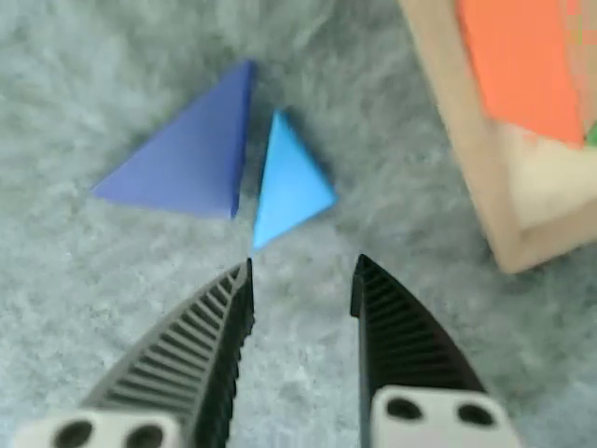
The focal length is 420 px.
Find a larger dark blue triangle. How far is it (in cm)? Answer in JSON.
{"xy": [187, 170], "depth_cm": 12.6}
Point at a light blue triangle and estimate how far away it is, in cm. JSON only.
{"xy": [297, 191], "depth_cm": 13.4}
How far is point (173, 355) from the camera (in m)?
0.089
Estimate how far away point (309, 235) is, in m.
0.151
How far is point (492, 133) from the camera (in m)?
0.134
